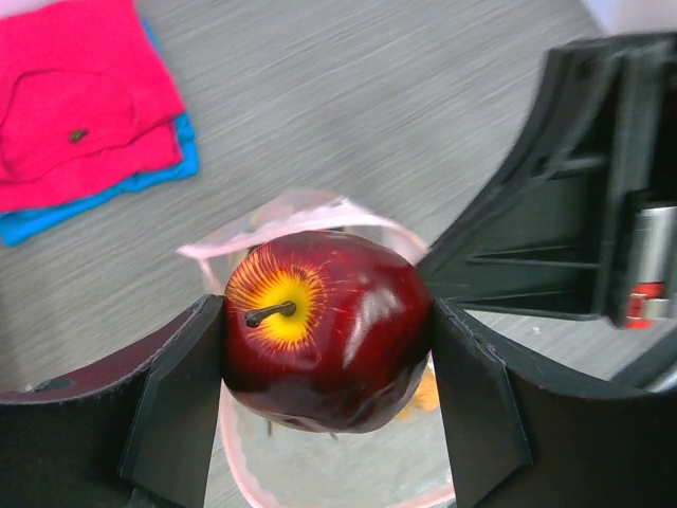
Pixel (225,330) is it farther from camera than pixel (133,145)? True or false?
False
I need to know which is nearer the camera, pixel (209,84) or pixel (620,32).
Pixel (209,84)
Please tell me the depth of pixel (170,167) as seen from the camera.
455mm
What's the z-distance of pixel (519,191) from the camera?
151mm
